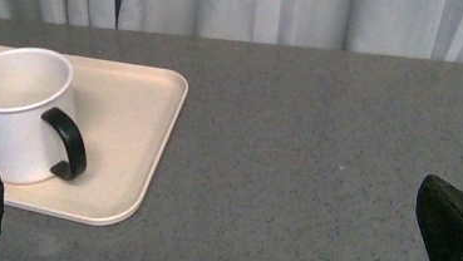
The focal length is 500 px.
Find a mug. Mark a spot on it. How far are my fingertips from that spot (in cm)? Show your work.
Where the fingertips would meet: at (209, 188), depth ≈ 10.0 cm
Mug: at (15, 109), depth ≈ 39.4 cm
Forward = object depth − fingertip depth = 39.4 − 10.0 = 29.4 cm
Right of the fingertips ≈ -13.0 cm
Down from the fingertips ≈ 0.4 cm
Straight-line distance = √(forward² + right² + down²) = √(29.4² + (-13.0)² + 0.4²) = 32.1 cm
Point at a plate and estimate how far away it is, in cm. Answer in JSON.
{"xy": [132, 133], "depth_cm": 50.3}
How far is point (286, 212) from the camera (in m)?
0.413
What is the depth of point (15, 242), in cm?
38.9
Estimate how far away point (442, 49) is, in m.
0.604
